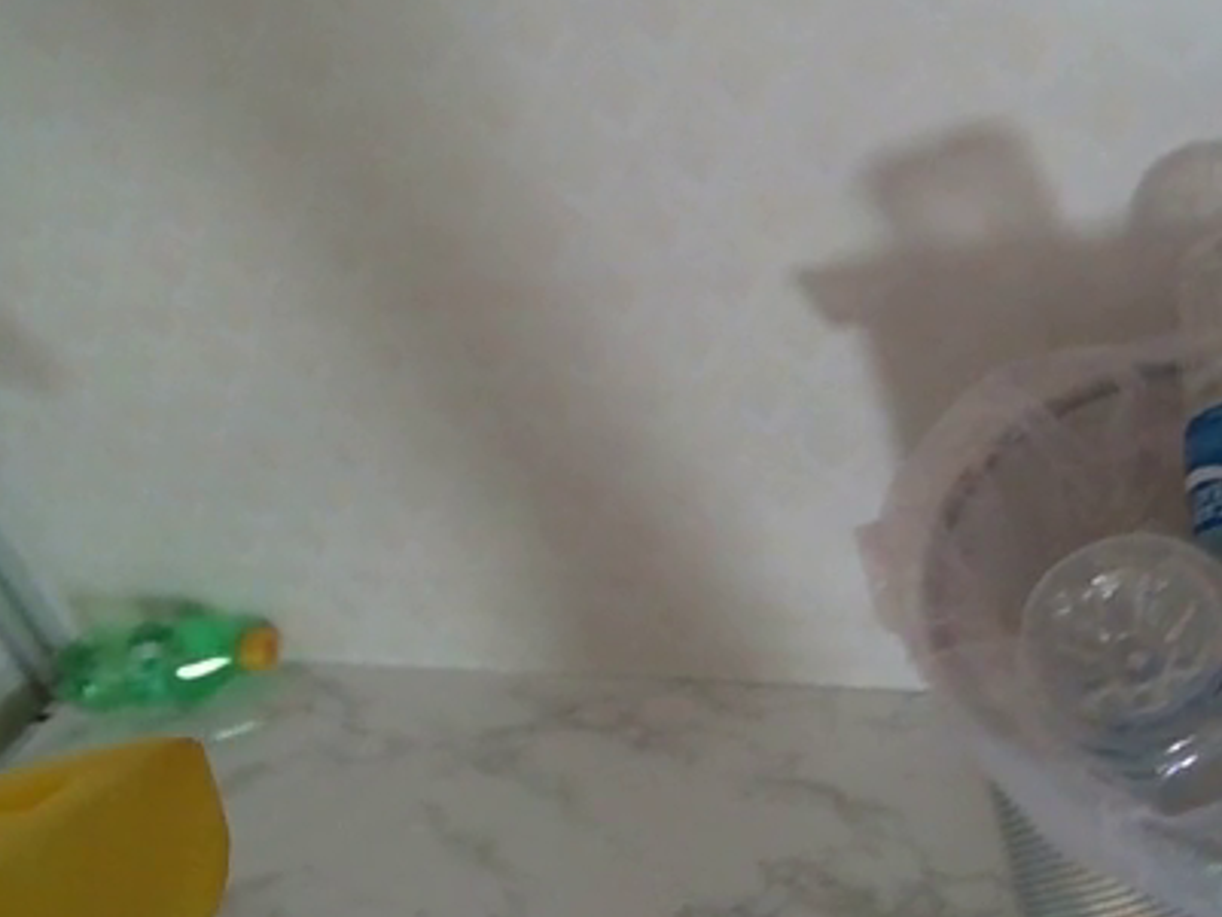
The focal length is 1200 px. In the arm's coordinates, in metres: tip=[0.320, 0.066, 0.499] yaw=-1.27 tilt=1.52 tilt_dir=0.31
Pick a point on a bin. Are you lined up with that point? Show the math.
Bin: at (1186, 885)
Spot straight below the gripper: below the image
Error right in the image ≈ 0.061 m
Error up in the image ≈ 0.136 m
Image right, in the arm's axes = (cos(yaw), sin(yaw)) = (cos(-1.27), sin(-1.27)) = (0.296, -0.955)
Image up, in the arm's axes = (-sin(yaw), cos(yaw)) = (0.955, 0.296)
Move = error right · image right + error up · image up = 0.061 · (0.296, -0.955) + 0.136 · (0.955, 0.296) = (0.148, -0.018) m
Goal = tip + move = (0.320, 0.066) + (0.148, -0.018) = (0.468, 0.048) m
Length of the move = √(0.148² + (-0.018)²) = 0.149 m
Lined up (within 0.02 m)? 0.149 ≥ 0.02, so no
